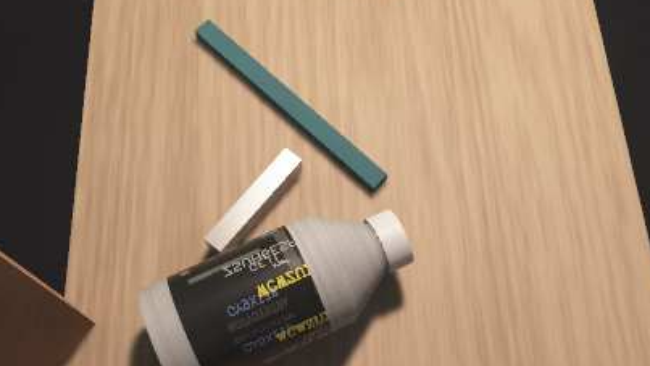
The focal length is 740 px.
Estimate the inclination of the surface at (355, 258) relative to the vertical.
Roughly 54 degrees
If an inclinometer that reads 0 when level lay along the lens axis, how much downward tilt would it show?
Roughly 68 degrees
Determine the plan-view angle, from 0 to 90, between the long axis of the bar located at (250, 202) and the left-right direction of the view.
Roughly 51 degrees
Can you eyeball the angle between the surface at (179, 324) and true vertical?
Roughly 86 degrees
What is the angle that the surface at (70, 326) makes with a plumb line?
Roughly 0 degrees
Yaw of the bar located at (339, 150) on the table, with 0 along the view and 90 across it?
Roughly 45 degrees
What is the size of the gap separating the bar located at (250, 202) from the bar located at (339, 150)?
Roughly 0.7 inches
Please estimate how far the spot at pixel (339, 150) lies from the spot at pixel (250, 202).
Roughly 2.4 inches
